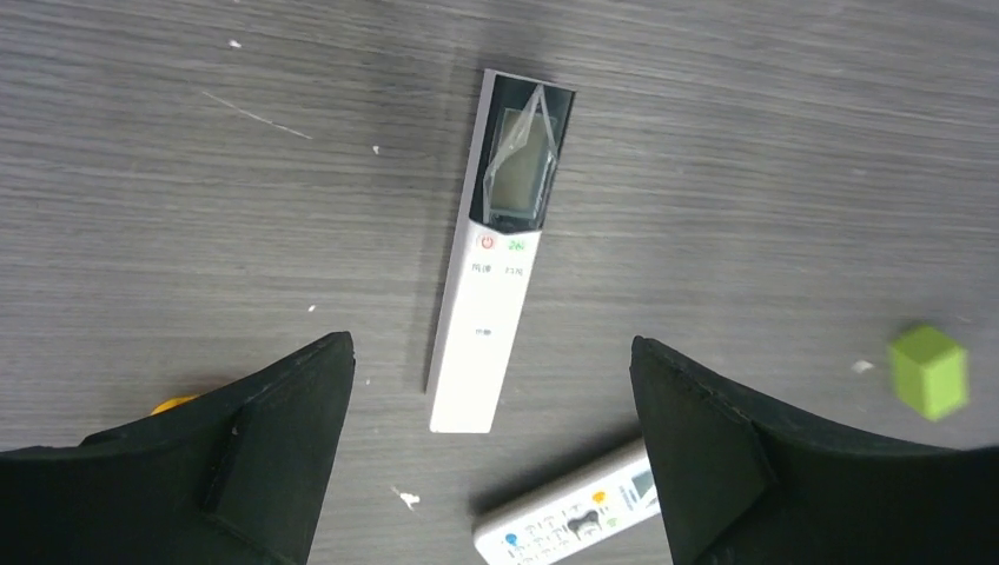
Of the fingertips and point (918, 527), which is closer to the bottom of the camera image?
Point (918, 527) is nearer the bottom of the camera image than the fingertips.
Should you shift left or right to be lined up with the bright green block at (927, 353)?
Right!
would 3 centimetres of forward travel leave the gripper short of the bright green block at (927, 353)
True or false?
true
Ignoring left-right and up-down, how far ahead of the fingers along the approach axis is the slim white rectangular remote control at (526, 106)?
That'd be 7.4 centimetres.
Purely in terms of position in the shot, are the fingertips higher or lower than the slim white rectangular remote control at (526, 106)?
The fingertips are lower in the shot.
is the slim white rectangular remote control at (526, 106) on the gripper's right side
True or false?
true
